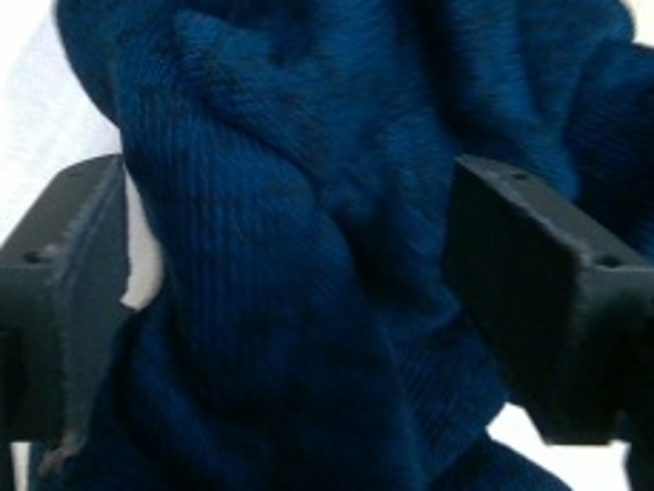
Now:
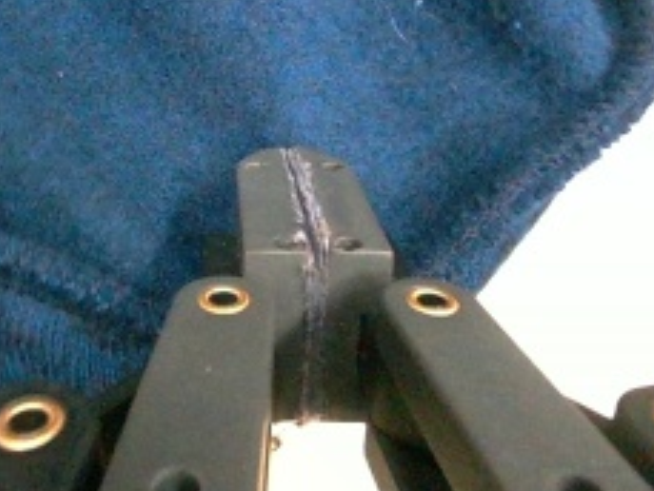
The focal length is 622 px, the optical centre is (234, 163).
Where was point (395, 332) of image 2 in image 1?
on the gripper
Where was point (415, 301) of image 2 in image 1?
on the gripper
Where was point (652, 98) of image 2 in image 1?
out of view
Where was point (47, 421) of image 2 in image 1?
on the gripper
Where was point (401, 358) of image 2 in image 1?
on the gripper
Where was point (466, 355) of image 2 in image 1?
on the gripper
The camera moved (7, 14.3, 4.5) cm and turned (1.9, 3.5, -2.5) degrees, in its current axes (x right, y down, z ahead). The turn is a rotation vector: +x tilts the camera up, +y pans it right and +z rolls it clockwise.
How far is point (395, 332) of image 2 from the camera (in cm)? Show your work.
In image 1: it moves with the camera, so can't triangulate
Depth ≈ 6.8 cm
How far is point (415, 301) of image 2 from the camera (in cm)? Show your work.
In image 1: it moves with the camera, so can't triangulate
Depth ≈ 7.3 cm
